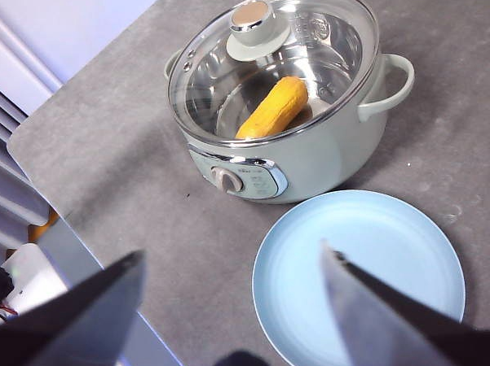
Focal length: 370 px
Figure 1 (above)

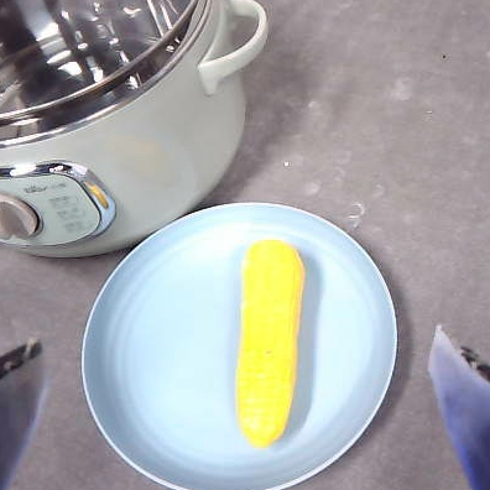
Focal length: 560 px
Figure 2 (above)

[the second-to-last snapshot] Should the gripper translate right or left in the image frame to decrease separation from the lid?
Right
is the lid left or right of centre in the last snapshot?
Left
